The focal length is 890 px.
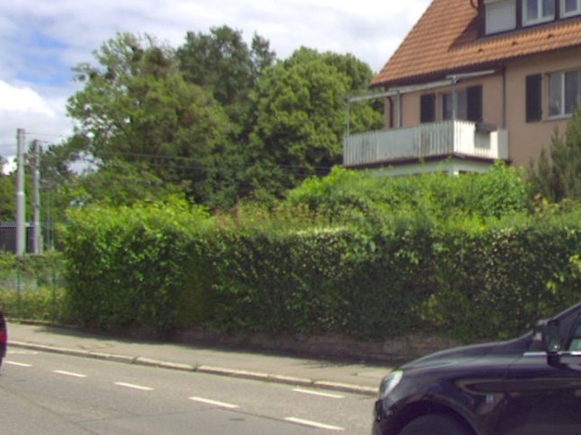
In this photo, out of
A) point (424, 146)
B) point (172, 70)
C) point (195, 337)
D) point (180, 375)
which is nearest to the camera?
point (180, 375)

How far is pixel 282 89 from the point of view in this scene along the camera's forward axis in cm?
6232

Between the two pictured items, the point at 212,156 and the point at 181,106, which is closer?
the point at 181,106

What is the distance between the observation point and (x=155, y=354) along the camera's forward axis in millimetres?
15864

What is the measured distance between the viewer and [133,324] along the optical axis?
19.6 m

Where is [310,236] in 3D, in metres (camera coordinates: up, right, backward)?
(-0.31, 0.34, -14.75)

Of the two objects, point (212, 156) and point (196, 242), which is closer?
point (196, 242)

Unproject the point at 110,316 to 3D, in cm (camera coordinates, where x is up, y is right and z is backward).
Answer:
(-207, -377, -1955)

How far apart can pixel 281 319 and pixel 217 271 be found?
73.6 inches

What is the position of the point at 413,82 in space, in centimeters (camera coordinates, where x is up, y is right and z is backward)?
(406, 383, -2754)

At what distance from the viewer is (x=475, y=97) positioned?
25.9m

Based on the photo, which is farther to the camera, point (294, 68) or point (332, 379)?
point (294, 68)

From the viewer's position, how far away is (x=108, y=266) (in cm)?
1925

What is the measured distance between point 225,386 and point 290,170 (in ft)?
167

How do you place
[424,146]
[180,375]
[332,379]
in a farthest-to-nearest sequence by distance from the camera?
1. [424,146]
2. [180,375]
3. [332,379]

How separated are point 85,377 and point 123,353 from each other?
130 inches

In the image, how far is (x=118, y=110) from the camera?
58.0m

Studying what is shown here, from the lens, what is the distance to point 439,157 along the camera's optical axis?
927 inches

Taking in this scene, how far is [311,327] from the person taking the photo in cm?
1507

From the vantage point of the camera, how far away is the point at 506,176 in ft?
70.0

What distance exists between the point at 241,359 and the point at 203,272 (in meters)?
2.84

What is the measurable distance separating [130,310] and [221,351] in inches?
141

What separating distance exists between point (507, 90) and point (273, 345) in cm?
1249
